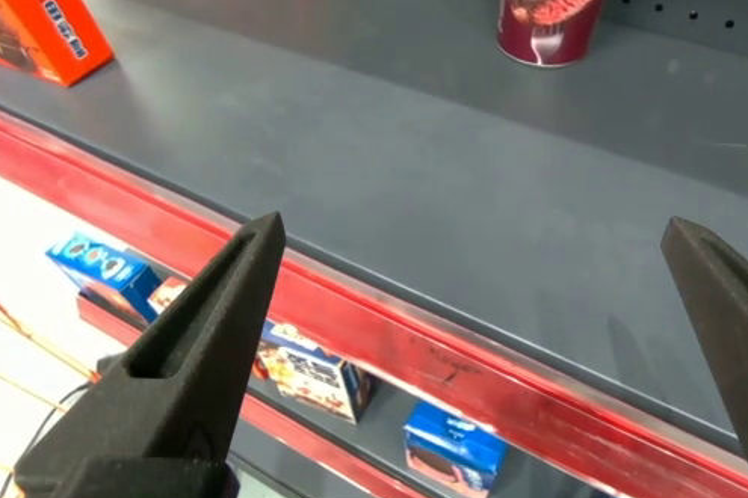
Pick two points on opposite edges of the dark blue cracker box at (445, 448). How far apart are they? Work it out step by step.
Physical size ≈ 9.1 cm
Endpoints: (405, 428), (496, 473)
Size in pixels = √((496 - 405)² + (473 - 428)²) = 102 px
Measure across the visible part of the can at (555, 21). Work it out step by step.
Physical size ≈ 6.9 cm
Endpoints: (499, 21), (597, 21)
Size in pixels = 597 - 499 = 98 px
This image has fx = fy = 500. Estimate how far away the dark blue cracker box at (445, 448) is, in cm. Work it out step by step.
Distance from the camera = focal length × physical size / size in pixels = 500 × 9.1 / 102 = 44.6 cm
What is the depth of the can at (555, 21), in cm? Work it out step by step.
Distance from the camera = focal length × physical size / size in pixels = 500 × 6.9 / 98 = 35.2 cm
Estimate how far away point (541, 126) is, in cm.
32.5
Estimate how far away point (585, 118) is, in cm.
33.2
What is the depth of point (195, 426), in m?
0.076
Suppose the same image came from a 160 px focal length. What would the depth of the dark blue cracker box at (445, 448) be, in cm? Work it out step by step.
Distance from the camera = focal length × physical size / size in pixels = 160 × 9.1 / 102 = 14.3 cm
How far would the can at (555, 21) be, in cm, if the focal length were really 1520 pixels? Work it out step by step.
Distance from the camera = focal length × physical size / size in pixels = 1520 × 6.9 / 98 = 107.0 cm
